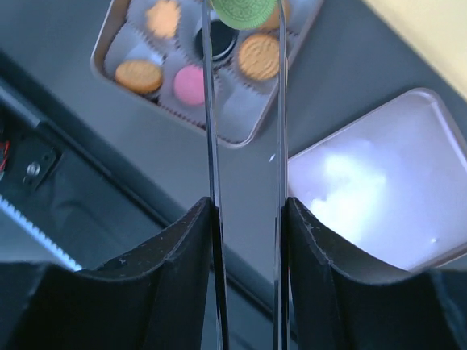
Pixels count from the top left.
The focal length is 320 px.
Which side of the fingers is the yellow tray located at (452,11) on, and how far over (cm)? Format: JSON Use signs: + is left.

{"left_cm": -20.3}

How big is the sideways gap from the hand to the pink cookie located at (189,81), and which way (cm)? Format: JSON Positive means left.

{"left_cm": 6.9}

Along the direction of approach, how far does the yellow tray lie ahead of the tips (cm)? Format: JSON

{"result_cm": 23.9}

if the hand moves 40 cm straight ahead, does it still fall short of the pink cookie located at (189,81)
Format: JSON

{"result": false}

